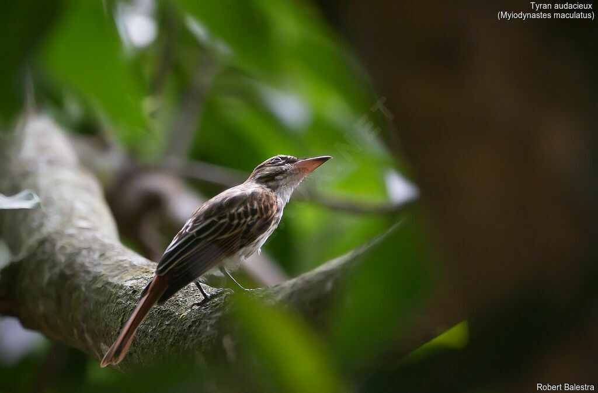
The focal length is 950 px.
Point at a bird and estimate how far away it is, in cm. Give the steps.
Position in the image: (219, 237)
Edges: (100, 364), (330, 156)
Apparent span = sqrt((330 - 100)^2 + (364 - 156)^2) = 310 px
True span ≈ 19.0 cm
Depth = focal length * true span / apparent span = 950 * 19.0 / 310 = 58.2 cm
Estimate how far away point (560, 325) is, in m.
0.329
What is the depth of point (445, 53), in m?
0.333
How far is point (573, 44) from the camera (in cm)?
32.9
